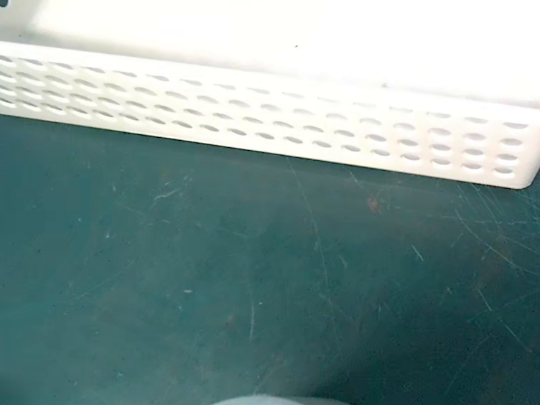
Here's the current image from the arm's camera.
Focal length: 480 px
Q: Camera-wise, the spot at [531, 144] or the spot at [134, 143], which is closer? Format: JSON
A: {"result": "spot at [531, 144]"}
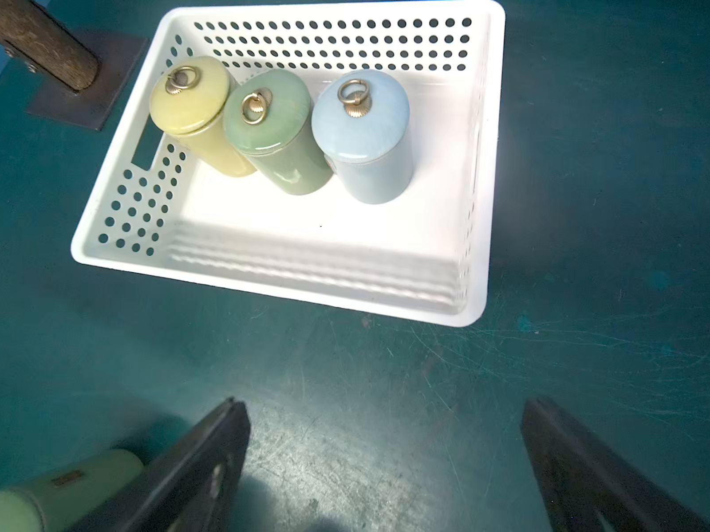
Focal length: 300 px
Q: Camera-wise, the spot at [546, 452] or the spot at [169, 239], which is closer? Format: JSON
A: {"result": "spot at [546, 452]"}
